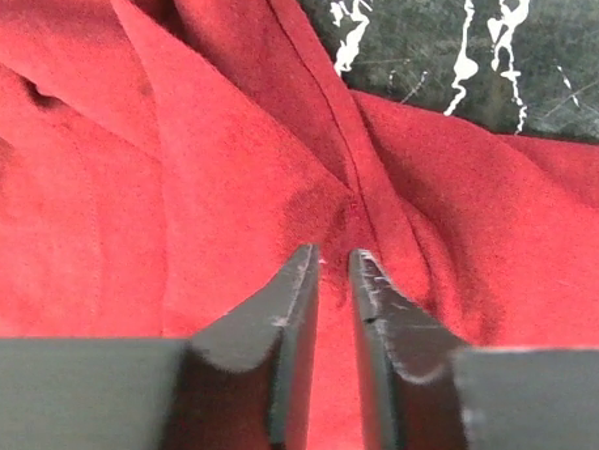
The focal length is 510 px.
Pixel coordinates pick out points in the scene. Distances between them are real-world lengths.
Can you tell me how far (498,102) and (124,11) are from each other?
0.118m

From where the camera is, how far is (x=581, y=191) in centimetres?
14.7

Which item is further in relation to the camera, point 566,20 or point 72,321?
point 72,321

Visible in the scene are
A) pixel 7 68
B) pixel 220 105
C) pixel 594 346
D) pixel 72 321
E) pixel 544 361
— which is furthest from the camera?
pixel 72 321

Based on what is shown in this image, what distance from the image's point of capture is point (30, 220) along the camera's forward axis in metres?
0.224

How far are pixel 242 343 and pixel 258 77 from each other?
0.092m

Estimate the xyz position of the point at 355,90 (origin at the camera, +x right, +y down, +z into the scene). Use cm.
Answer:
(1.8, -4.4, 16.4)

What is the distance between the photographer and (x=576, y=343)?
163 millimetres

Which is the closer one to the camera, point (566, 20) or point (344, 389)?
point (566, 20)

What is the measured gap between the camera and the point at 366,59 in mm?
172

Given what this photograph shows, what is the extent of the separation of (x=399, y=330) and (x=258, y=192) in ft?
0.250

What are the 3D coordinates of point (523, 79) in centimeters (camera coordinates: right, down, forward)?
(7.4, -4.8, 16.0)

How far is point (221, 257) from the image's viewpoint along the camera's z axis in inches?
6.62

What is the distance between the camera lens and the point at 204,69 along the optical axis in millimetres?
140

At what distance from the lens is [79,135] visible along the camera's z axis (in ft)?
0.672

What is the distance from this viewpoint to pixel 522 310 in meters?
0.161

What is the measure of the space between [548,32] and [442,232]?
73 mm

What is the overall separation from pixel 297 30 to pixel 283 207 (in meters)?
0.056

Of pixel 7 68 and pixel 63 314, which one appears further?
pixel 63 314

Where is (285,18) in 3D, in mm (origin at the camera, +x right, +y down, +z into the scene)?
(-4, -64, 157)

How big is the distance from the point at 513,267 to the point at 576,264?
0.019 meters

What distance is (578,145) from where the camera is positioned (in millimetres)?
154

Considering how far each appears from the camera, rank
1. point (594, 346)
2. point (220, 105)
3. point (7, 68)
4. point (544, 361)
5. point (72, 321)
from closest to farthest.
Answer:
point (544, 361), point (220, 105), point (594, 346), point (7, 68), point (72, 321)
